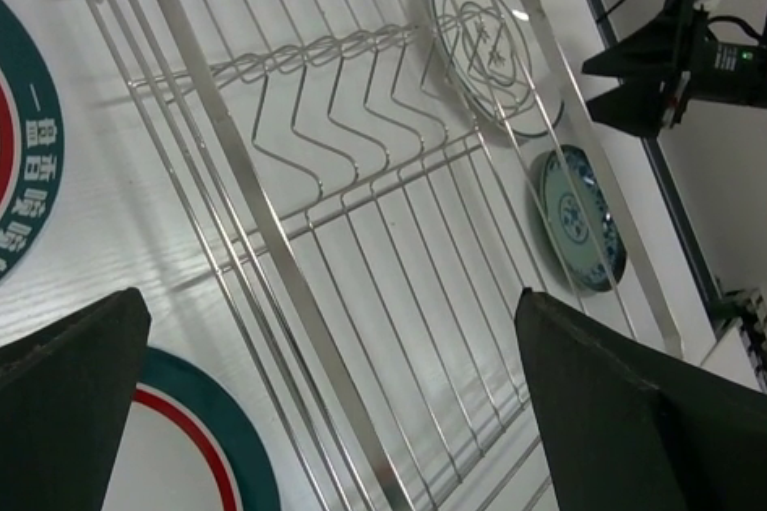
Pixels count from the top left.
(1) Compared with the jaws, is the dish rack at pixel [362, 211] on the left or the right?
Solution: right
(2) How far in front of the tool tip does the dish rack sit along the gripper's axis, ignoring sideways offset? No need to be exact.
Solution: 22cm
